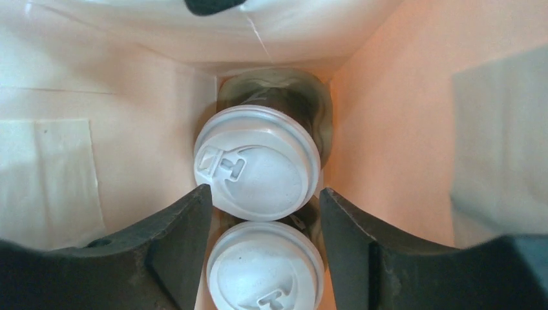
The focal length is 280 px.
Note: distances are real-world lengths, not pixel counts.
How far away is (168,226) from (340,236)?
0.196 ft

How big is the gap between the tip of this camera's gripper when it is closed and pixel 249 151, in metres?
0.025

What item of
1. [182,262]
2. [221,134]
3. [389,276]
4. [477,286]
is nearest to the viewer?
[477,286]

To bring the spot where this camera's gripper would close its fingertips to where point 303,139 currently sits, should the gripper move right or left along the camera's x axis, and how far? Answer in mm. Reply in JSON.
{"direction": "right", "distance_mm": 21}

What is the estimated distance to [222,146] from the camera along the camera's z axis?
0.513 ft

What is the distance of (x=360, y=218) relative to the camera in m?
0.097

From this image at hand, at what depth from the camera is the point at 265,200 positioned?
16.3 cm

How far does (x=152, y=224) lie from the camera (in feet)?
0.301

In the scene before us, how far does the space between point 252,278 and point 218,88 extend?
12.7 cm

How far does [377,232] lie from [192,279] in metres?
0.072

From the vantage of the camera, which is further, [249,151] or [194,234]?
[249,151]

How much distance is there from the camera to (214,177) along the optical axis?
6.25 inches

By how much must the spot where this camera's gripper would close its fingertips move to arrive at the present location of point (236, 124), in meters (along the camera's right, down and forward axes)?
(-0.016, -0.037, 0.005)

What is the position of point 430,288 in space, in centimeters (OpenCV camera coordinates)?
(3.0, 2.4, 5.1)

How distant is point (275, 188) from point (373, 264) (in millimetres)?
94

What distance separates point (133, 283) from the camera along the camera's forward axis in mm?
62

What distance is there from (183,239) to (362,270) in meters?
0.059

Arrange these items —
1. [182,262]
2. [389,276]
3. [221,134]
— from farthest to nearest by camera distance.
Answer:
[221,134] → [182,262] → [389,276]

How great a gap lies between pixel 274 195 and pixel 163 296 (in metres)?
0.091

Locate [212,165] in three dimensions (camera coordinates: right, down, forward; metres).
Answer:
(-0.033, 0.004, 0.159)

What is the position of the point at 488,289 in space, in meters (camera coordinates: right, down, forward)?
(0.030, 0.018, 0.039)

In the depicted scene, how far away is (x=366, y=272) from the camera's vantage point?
75 millimetres

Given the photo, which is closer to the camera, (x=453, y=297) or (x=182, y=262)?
(x=453, y=297)

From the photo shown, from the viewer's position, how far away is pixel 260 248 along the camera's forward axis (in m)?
0.158

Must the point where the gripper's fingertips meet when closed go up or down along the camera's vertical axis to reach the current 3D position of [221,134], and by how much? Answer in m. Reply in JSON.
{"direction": "up", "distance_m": 0.032}

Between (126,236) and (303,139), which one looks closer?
(126,236)

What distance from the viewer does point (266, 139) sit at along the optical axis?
151 mm
